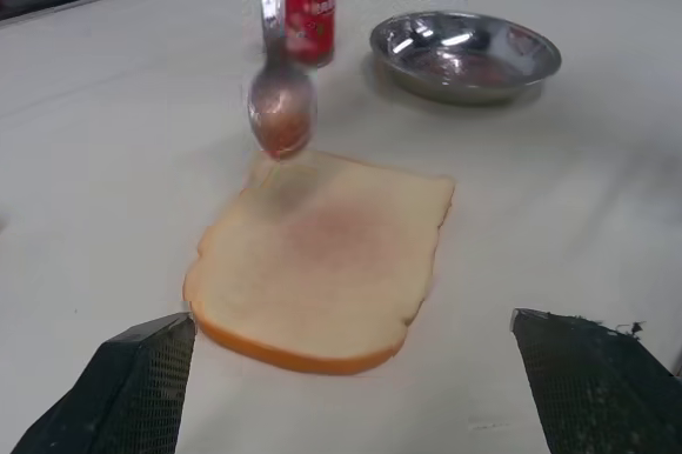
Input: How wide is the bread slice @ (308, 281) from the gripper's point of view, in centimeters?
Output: About 10.2 centimeters
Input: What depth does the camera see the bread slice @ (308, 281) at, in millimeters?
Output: About 195 millimeters
